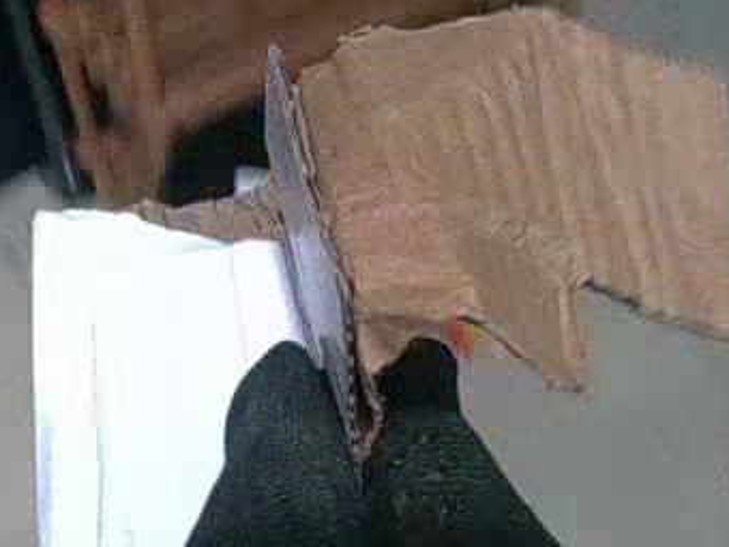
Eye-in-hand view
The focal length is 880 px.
The depth of the spot at pixel 13,11 minus the depth of the spot at pixel 369,387 comes out to 73.5 centimeters.
In this image, the spot at pixel 577,131 is behind the spot at pixel 389,455 by roughly 6.0 centimeters.
In terms of distance to the camera, between the spot at pixel 26,56 and the spot at pixel 438,181 the larger belongs to the spot at pixel 26,56.
The spot at pixel 26,56 and the spot at pixel 438,181 are 83.6 centimeters apart.
The 3D distance between the spot at pixel 577,131 and the spot at pixel 389,455 comes to 7.6 centimeters.
From the lens, the spot at pixel 432,537 is about 6.6 centimeters away.
